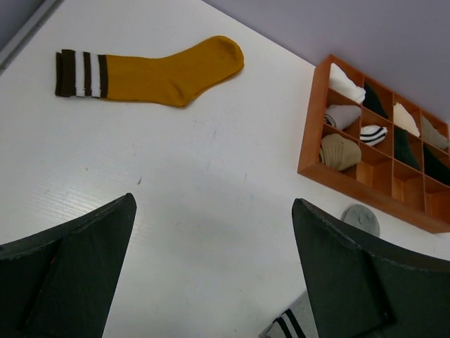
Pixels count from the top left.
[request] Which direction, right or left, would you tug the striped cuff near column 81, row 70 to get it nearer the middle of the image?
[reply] right
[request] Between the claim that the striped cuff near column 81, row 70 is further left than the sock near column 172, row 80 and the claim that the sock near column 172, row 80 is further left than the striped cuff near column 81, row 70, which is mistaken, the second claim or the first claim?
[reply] the second claim
